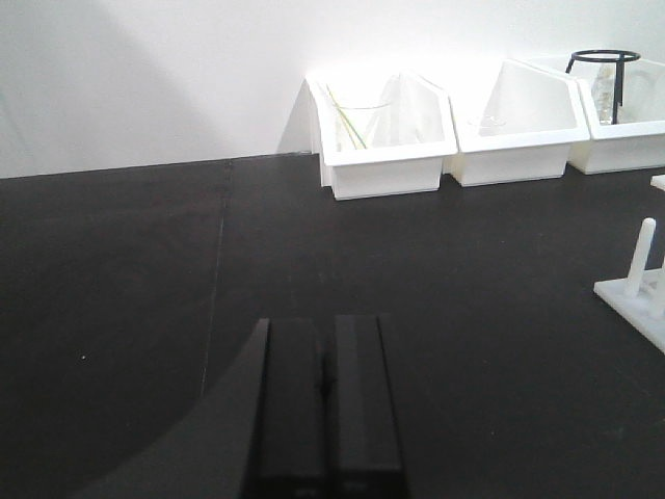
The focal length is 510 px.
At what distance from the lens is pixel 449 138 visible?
1.966ft

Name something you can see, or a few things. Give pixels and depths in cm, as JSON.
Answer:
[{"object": "rack", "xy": [633, 296], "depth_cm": 40.8}]

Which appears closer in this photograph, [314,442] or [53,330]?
[314,442]

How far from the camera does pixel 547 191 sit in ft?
2.020

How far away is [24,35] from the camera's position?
0.700 metres

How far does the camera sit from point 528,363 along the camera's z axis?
1.182 feet

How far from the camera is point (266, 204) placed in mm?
634

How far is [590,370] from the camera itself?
351mm

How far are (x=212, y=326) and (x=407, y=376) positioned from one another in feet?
1.139

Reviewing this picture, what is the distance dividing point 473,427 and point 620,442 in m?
0.082

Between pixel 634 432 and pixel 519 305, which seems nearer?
pixel 634 432

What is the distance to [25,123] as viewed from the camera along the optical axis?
751 mm

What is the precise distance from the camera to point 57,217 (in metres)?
0.635

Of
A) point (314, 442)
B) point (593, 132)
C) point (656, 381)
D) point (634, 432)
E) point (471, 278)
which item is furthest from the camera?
point (593, 132)

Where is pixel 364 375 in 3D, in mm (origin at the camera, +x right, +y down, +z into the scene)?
(8, 27, 92)

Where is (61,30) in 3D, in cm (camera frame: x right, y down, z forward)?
(-35.4, -26.9, 70.4)

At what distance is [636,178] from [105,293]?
2.035ft

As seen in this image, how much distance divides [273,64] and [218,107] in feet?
0.344
